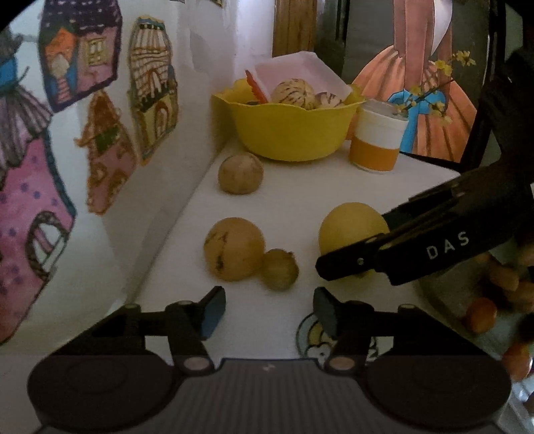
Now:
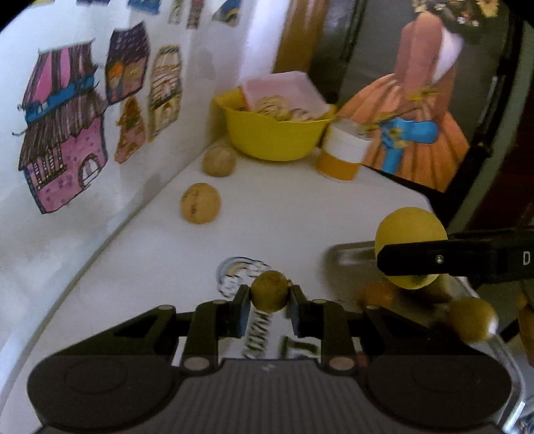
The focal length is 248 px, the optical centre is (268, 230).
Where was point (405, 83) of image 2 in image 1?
[406, 53]
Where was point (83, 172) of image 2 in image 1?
[36, 251]
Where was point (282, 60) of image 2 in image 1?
[281, 43]
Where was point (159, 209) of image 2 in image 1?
[178, 260]
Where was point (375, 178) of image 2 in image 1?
[412, 162]
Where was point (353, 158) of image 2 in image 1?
[391, 143]
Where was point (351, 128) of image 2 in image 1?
[384, 109]
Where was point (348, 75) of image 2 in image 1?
[347, 54]
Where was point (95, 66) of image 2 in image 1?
[17, 40]
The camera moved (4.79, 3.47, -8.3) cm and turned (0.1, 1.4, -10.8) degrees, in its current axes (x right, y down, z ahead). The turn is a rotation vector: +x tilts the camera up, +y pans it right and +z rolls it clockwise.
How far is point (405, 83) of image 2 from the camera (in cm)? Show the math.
Match in image 1: (406, 53)
Lens distortion: too large to triangulate
Depth ~ 60.0 cm
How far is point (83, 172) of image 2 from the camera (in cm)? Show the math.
Match in image 1: (36, 251)
Lens distortion: too large to triangulate
Depth ~ 14.3 cm
